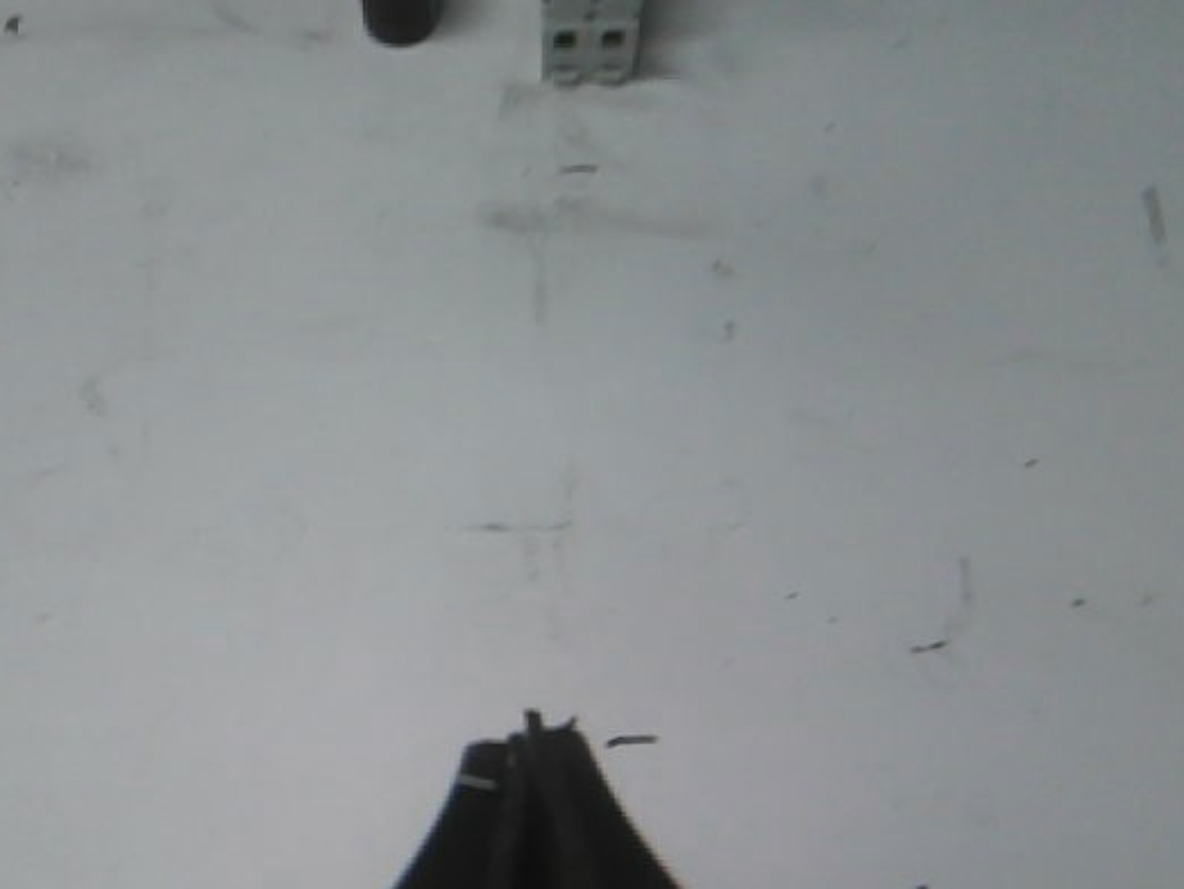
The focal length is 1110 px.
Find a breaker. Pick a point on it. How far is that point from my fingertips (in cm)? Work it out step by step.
Where the fingertips would meet: pixel (538, 824), depth ≈ 11.7 cm
Breaker: pixel (574, 44), depth ≈ 41.8 cm
Forward = object depth - fingertip depth = 41.8 - 11.7 = 30.1 cm
Right of the fingertips ≈ 2.1 cm
Down from the fingertips ≈ -20.8 cm
Straight-line distance = sqrt(forward^2 + right^2 + down^2) = sqrt(30.1^2 + 2.1^2 + (-20.8)^2) = 36.6 cm
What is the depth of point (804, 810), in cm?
33.1
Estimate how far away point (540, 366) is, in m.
0.390
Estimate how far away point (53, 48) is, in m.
0.448
